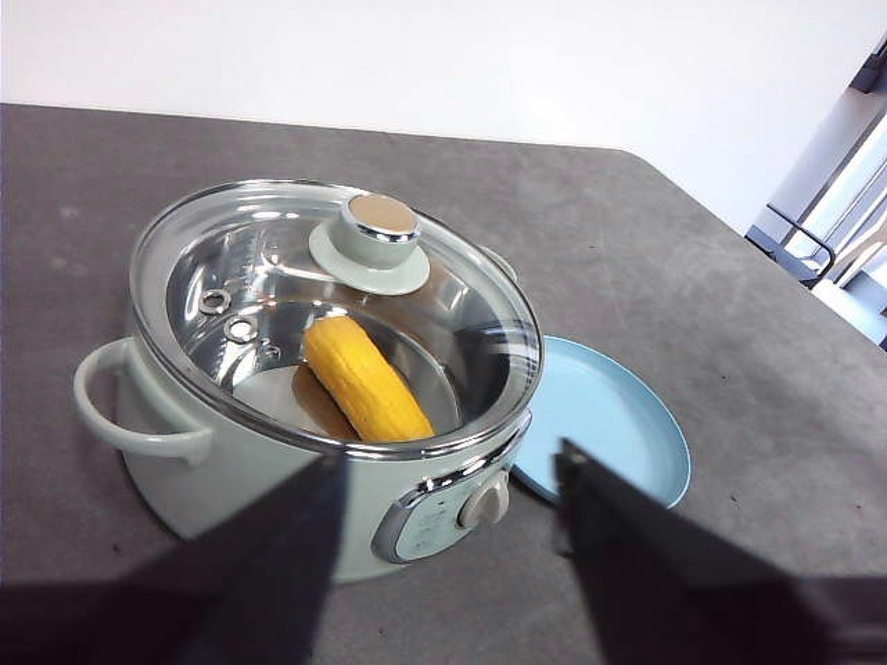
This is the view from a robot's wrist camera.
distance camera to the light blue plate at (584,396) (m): 0.584
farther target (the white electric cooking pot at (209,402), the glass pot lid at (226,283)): glass pot lid
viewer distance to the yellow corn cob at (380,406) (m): 0.393
